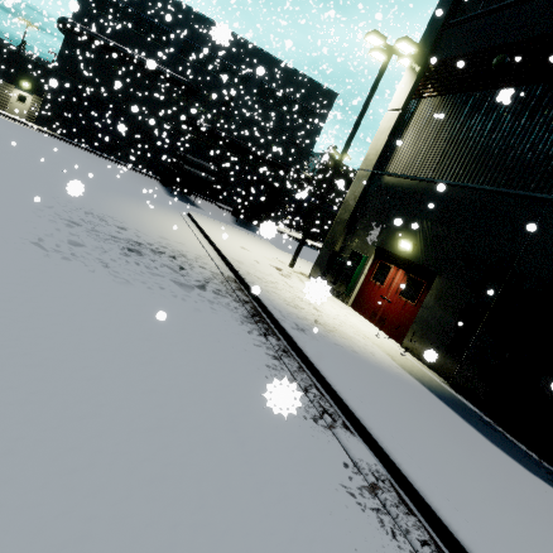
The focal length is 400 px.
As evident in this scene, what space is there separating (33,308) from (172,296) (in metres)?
3.22

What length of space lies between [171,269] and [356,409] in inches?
225

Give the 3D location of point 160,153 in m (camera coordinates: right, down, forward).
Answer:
(-11.14, -11.86, 37.03)

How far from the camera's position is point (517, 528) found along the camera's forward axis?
5.24 m

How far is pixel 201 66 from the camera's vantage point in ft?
117

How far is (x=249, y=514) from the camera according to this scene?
12.2 feet

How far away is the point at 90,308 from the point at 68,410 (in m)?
2.42

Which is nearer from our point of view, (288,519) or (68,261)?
(288,519)

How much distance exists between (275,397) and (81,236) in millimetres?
9323

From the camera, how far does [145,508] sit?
3.22 meters

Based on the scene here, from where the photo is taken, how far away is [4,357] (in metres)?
3.99

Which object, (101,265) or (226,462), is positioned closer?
(226,462)

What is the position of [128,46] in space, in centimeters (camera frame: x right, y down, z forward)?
(-1303, -2024, 3286)

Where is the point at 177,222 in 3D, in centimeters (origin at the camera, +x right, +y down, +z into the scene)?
(-445, -242, 1747)

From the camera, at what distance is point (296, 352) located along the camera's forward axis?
8007mm

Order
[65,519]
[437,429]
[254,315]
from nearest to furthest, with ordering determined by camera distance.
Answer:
[65,519]
[437,429]
[254,315]

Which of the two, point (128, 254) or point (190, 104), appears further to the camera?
point (190, 104)

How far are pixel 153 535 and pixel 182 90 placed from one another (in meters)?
38.6

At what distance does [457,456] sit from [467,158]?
8853mm

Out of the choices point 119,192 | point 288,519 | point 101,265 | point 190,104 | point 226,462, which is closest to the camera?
point 288,519

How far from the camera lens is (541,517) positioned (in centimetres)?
585

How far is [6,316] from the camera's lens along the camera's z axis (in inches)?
184

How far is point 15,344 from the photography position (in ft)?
14.0
